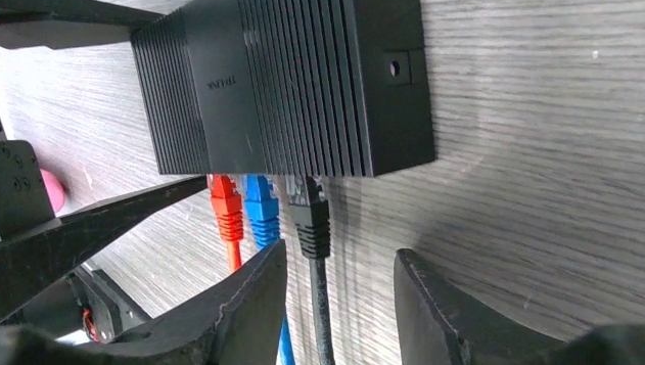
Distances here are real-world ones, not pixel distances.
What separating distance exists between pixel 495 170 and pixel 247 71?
8.4 centimetres

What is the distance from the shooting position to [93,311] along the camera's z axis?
0.474 metres

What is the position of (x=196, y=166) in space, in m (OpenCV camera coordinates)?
(-0.053, -0.007, 0.189)

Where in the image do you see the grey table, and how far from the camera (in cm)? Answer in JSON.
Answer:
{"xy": [604, 111], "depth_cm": 9.7}

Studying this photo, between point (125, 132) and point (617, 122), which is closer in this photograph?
point (617, 122)

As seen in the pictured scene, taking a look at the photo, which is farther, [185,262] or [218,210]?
[185,262]

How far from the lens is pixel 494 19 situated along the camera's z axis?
112mm

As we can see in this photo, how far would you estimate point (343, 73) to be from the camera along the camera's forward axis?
11.6 cm

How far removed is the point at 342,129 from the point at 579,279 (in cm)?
7.3

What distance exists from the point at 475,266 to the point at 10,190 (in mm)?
186

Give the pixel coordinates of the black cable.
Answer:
[323, 316]

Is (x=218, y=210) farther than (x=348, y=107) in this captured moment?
Yes

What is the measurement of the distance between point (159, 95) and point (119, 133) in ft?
0.482

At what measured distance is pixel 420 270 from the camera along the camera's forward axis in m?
0.114

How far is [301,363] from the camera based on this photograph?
21.4 centimetres

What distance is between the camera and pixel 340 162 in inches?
4.91

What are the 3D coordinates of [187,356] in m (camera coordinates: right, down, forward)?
(-0.018, 0.024, 0.060)

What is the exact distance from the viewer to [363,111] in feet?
0.373

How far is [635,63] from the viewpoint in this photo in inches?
3.60
